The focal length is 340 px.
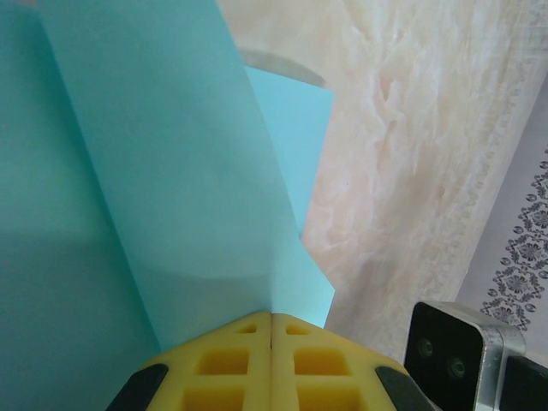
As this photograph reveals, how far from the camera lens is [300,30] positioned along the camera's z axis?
8.4 cm

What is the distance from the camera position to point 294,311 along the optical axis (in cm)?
9.9

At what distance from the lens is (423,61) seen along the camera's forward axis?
0.15 meters

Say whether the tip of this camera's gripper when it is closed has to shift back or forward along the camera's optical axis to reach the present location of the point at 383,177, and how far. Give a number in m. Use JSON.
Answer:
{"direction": "forward", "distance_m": 0.060}

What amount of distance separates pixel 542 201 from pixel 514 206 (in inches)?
1.54

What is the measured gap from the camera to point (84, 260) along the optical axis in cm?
6.1

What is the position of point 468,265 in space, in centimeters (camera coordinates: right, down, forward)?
(32.5, 9.3, 54.1)

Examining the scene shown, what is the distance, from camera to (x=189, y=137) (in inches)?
2.43

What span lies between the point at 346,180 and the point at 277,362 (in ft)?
0.26

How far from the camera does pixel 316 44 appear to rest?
90 mm

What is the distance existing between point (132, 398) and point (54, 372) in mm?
21

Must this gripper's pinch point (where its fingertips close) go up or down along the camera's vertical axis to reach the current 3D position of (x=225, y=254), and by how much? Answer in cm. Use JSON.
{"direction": "up", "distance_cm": 2.4}

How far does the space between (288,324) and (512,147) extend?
56.3cm

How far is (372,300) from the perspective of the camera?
0.20 m

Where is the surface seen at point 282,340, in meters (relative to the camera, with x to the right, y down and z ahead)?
(0.003, 0.029, 0.074)

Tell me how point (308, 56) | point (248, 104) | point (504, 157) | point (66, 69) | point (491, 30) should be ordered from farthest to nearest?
point (504, 157) → point (491, 30) → point (308, 56) → point (248, 104) → point (66, 69)

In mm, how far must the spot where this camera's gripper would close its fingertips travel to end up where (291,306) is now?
9

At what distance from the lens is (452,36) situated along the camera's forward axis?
0.17m

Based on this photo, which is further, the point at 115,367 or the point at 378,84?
the point at 378,84

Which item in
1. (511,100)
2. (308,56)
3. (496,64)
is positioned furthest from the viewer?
(511,100)

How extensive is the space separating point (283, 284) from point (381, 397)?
41 mm

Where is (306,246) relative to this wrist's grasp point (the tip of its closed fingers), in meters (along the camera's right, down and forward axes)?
(0.013, -0.021, 0.027)

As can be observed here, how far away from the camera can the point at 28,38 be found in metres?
0.04

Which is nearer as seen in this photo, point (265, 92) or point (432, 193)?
point (265, 92)

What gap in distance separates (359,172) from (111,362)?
0.10 m

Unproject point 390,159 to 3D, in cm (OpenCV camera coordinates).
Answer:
(5.6, -2.2, 15.3)

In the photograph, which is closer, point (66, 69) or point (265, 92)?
point (66, 69)
